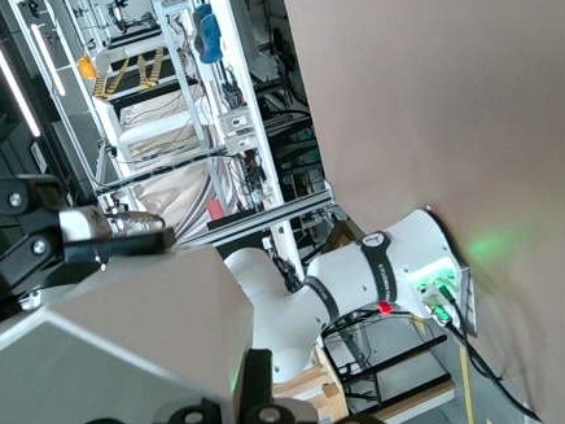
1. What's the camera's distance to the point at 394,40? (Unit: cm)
82.3 centimetres
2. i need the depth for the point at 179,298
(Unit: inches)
6.2 inches
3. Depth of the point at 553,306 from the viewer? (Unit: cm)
66.1 centimetres
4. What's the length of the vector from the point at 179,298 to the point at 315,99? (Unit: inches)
52.2 inches
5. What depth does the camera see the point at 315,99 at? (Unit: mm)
1430 millimetres
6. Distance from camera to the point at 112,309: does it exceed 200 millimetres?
No
